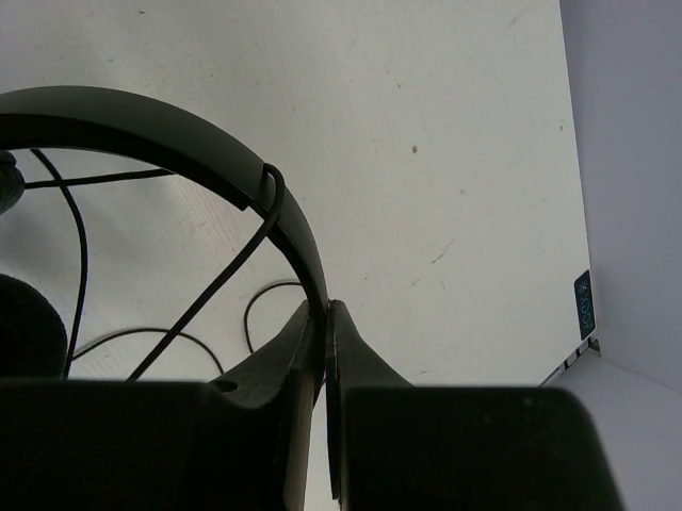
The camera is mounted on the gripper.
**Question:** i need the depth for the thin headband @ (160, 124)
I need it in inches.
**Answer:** The camera is 4.0 inches from the thin headband @ (160, 124).

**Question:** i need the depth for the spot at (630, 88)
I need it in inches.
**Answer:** The camera is 16.2 inches from the spot at (630, 88).

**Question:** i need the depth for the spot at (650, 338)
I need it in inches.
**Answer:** The camera is 21.7 inches from the spot at (650, 338).

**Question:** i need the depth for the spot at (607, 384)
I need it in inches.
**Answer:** The camera is 24.1 inches from the spot at (607, 384).

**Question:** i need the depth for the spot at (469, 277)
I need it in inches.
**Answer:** The camera is 17.7 inches from the spot at (469, 277).

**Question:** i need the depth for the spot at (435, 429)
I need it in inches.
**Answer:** The camera is 1.2 inches from the spot at (435, 429).

